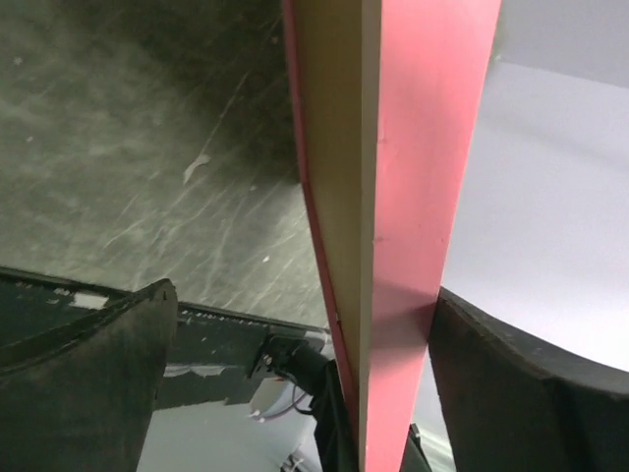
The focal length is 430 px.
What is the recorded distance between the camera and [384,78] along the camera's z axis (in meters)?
0.090

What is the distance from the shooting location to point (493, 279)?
2.780 ft

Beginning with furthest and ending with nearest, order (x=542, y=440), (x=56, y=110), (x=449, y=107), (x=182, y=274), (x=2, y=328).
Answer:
(x=182, y=274) > (x=2, y=328) > (x=56, y=110) > (x=449, y=107) > (x=542, y=440)

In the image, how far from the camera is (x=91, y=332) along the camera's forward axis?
0.309 feet

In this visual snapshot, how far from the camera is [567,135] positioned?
86.7 centimetres

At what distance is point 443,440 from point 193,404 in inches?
20.74

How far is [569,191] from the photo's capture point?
837 millimetres

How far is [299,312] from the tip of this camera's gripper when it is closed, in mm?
509

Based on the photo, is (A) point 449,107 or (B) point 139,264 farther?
(B) point 139,264

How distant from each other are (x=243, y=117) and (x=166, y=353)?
0.290 m

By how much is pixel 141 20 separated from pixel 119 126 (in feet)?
0.234

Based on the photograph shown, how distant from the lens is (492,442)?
0.295ft

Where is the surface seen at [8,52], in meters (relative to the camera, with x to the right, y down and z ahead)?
(-0.166, -0.099, 0.229)

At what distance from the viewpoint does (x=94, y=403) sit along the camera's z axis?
9.4 cm

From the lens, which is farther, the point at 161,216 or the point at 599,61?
the point at 599,61

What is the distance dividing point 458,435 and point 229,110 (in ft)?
1.067

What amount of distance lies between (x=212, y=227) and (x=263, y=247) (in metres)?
0.096

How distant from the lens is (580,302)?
77.7 centimetres

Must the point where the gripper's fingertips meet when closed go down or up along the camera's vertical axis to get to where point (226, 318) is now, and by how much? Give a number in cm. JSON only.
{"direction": "down", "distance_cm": 7.8}

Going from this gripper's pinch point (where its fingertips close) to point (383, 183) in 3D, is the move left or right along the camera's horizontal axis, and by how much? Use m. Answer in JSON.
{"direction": "right", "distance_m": 0.022}

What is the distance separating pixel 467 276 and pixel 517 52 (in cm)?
50.2

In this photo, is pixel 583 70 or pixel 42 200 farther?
pixel 583 70

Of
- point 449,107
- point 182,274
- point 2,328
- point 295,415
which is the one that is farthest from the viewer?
point 295,415

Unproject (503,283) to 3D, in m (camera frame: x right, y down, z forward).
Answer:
(0.377, 0.095, 0.838)

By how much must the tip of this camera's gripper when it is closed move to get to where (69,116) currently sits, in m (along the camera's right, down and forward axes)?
(-0.150, -0.094, 0.118)

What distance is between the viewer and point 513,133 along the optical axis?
0.913m

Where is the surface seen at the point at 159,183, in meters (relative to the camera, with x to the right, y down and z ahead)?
(-0.125, -0.043, 0.344)
